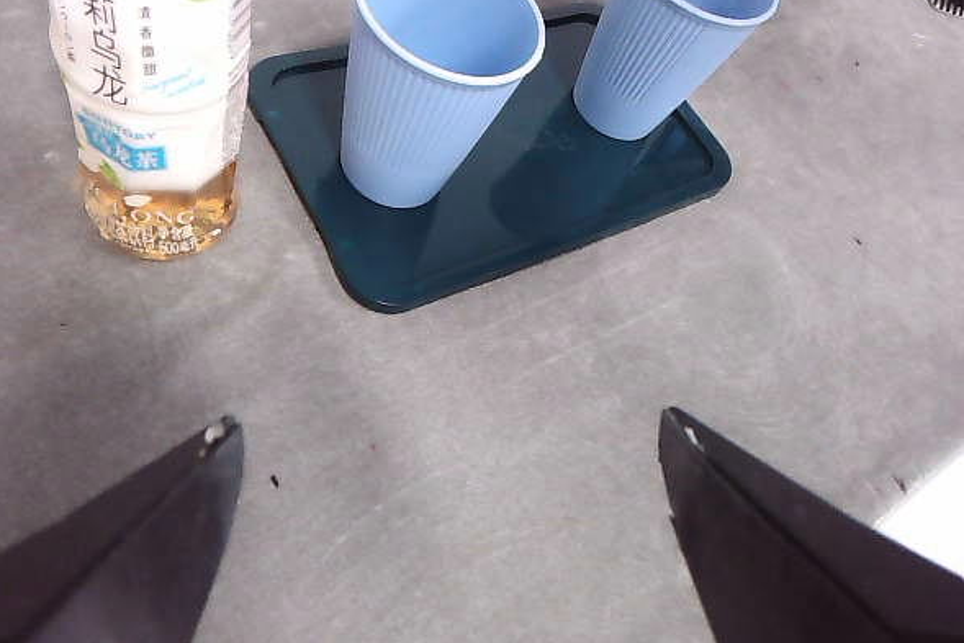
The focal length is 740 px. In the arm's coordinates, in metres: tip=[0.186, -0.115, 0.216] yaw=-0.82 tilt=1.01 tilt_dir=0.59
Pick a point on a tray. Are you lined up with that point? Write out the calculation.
Tray: at (544, 188)
Going straight down, the gripper lands at: (327, 638)
Gap right in the image ≈ 0.098 m
Gap up in the image ≈ 0.228 m
Image right, in the arm's axes = (cos(yaw), sin(yaw)) = (cos(-0.82), sin(-0.82)) = (0.682, -0.731)
Image up, in the arm's axes = (-sin(yaw), cos(yaw)) = (0.731, 0.682)
Move = gap right · image right + gap up · image up = 0.098 · (0.682, -0.731) + 0.228 · (0.731, 0.682) = (0.234, 0.084) m
New position = tip + move = (0.186, -0.115) + (0.234, 0.084) = (0.420, -0.031) m
Length of the move = √(0.234² + 0.084²) = 0.249 m
Lined up (within 0.02 m)? 0.249 ≥ 0.02, so no
